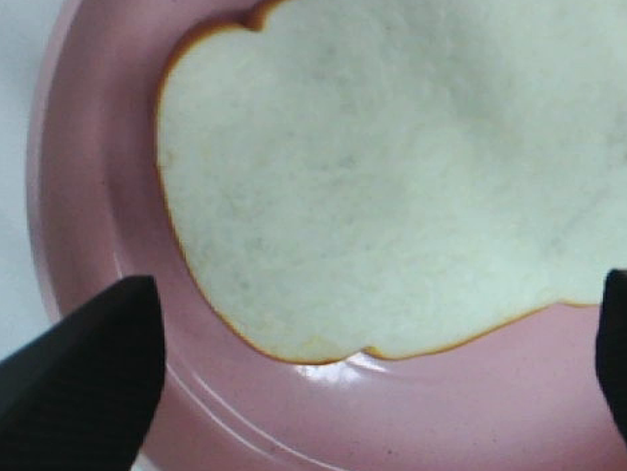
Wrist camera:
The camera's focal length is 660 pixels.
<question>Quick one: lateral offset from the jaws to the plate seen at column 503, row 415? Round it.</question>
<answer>right by 0.04 metres</answer>
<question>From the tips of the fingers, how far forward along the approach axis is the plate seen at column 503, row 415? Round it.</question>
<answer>about 0.06 metres</answer>
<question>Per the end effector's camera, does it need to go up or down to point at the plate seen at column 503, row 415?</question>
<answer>down</answer>
